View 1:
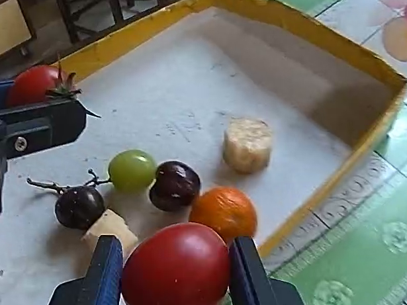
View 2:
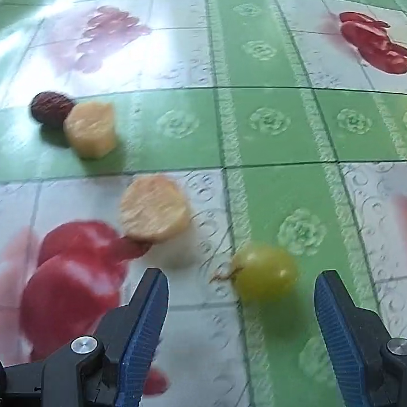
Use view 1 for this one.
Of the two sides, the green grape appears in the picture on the left.
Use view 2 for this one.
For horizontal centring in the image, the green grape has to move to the left.
